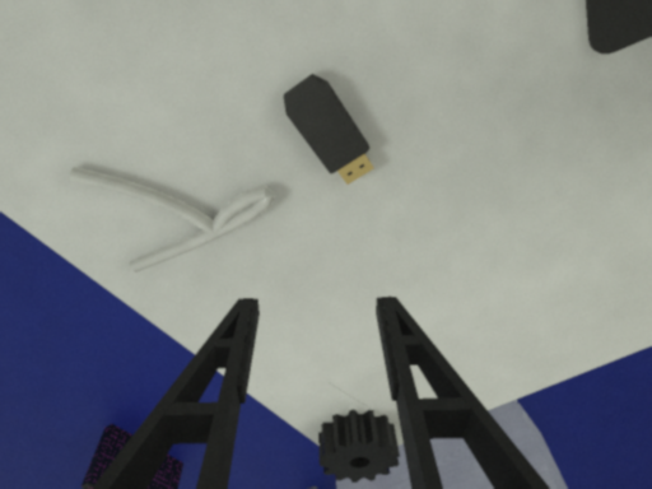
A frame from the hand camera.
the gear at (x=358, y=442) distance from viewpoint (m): 0.28
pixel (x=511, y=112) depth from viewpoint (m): 0.18
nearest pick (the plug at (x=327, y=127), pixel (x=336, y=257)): plug at (x=327, y=127)
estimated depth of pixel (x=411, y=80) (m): 0.17
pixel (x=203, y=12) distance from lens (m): 0.16
